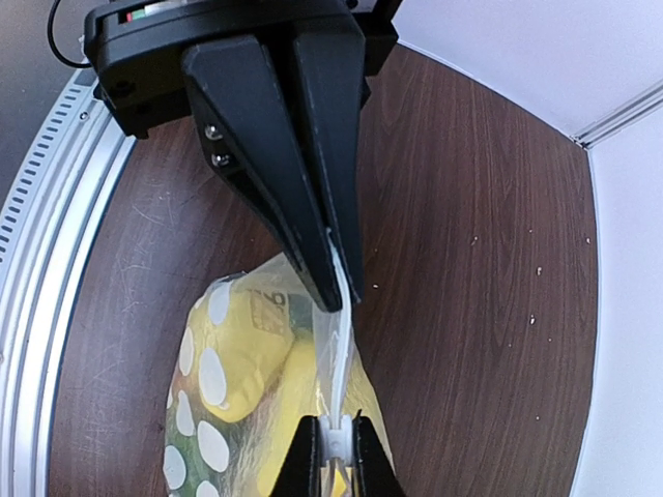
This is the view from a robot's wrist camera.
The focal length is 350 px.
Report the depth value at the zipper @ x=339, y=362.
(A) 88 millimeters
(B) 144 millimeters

A

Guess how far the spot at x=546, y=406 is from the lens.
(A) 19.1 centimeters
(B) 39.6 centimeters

B

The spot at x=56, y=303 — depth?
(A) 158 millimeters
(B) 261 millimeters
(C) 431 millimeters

B

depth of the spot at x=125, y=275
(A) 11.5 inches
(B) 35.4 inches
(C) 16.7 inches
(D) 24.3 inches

A

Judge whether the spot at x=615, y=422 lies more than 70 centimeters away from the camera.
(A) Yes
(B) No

B

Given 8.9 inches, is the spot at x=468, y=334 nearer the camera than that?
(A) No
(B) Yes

A

